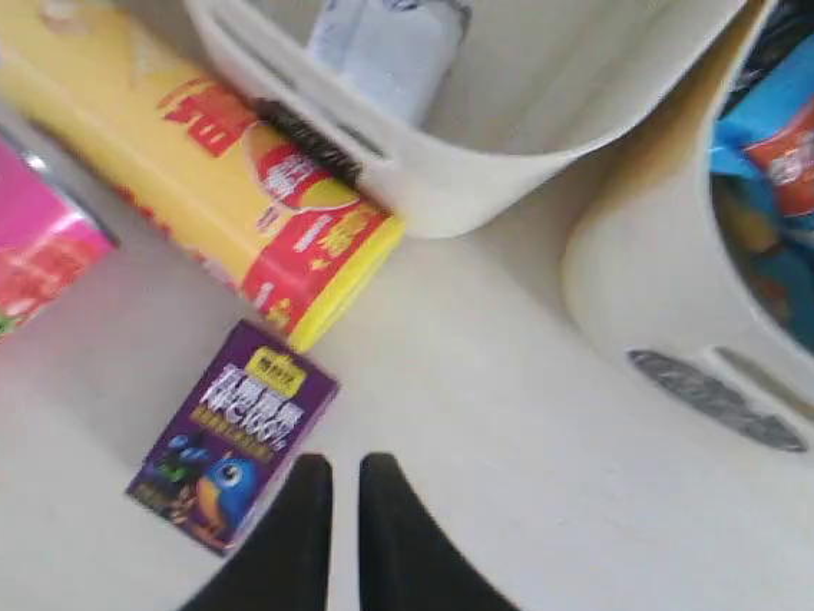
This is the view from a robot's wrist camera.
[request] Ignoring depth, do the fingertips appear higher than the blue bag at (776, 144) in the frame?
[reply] no
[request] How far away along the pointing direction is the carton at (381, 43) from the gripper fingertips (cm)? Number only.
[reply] 14.9
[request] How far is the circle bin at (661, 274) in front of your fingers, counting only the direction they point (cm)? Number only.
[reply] 10.8
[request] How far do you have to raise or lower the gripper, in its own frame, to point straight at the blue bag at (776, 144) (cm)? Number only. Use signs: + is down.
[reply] -4.1
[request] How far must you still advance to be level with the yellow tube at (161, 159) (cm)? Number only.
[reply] 16.8
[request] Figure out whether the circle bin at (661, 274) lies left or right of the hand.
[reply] right
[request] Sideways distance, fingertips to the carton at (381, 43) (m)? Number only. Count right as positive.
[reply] +0.010
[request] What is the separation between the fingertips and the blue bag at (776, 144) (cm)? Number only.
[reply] 21.1
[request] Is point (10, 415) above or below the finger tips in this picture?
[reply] above
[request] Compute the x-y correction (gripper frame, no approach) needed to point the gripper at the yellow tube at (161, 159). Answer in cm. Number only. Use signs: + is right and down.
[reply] [-7.1, -3.4]
